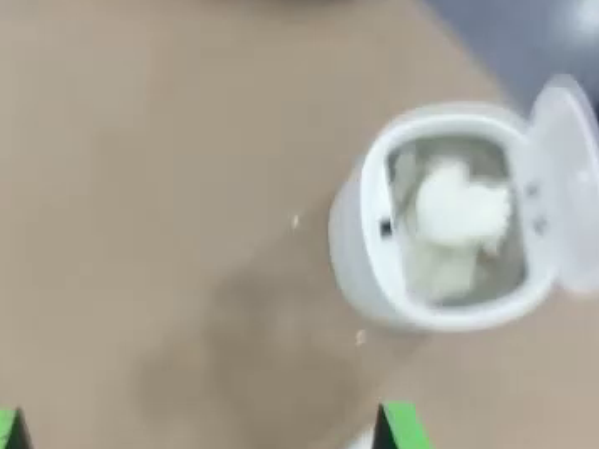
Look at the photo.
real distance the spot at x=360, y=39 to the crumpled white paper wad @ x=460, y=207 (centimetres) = 21.1
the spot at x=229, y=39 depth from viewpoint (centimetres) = 51.6
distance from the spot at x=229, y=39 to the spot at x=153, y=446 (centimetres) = 34.9
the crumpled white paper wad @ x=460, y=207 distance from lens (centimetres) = 39.0
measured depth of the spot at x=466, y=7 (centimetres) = 156.6
